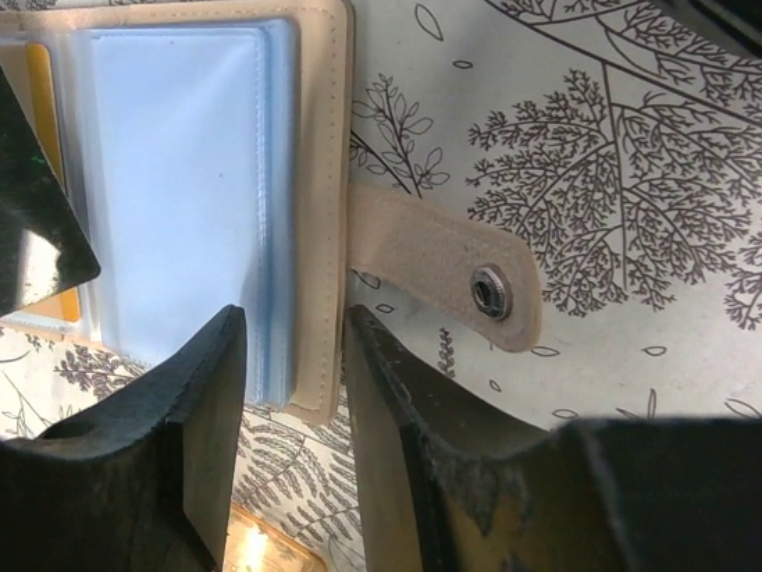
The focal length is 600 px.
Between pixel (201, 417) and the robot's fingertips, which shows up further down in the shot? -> pixel (201, 417)
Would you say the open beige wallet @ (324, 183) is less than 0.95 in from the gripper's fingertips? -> nope
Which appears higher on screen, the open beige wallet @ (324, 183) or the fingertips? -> the open beige wallet @ (324, 183)
